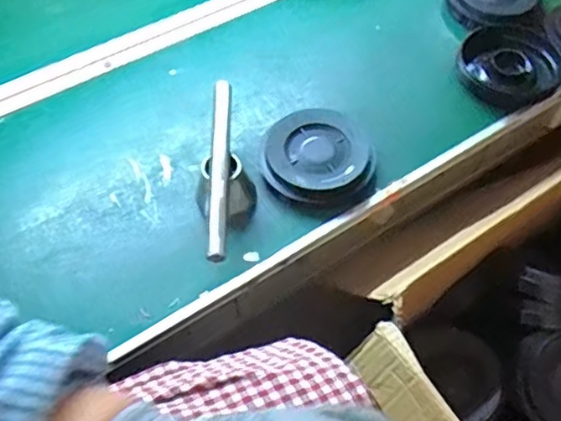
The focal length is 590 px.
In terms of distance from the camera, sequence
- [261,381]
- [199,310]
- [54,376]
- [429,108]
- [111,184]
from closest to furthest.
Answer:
[54,376], [261,381], [199,310], [111,184], [429,108]

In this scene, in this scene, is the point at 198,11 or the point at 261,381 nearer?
the point at 261,381

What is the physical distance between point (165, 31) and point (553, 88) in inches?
19.10

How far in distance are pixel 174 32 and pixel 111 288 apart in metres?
0.356

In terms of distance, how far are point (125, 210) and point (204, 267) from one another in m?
0.112

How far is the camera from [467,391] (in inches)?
25.30

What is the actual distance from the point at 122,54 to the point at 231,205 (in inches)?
10.72

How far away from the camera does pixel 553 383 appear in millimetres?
637

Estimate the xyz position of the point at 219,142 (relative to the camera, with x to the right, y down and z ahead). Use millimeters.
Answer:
(-59, -66, 570)

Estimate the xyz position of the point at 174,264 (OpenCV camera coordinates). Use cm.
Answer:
(-10.3, 5.2, 57.9)

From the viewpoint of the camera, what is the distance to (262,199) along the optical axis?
2.031 feet

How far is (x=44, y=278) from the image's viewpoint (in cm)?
57.2

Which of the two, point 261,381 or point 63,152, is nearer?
point 261,381

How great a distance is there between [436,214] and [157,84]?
0.418 meters

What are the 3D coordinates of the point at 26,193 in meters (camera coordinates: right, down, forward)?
(-0.265, -0.018, 0.622)

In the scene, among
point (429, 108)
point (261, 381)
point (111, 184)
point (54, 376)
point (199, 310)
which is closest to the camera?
point (54, 376)

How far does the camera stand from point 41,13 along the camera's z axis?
0.760 metres

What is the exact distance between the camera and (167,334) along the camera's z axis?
0.549m

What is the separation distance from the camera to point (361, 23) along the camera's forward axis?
2.481ft

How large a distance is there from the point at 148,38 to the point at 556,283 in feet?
1.867

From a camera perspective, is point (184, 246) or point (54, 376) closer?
point (54, 376)

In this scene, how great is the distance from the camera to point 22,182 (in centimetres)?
62.8

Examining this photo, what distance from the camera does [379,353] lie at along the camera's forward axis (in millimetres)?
573
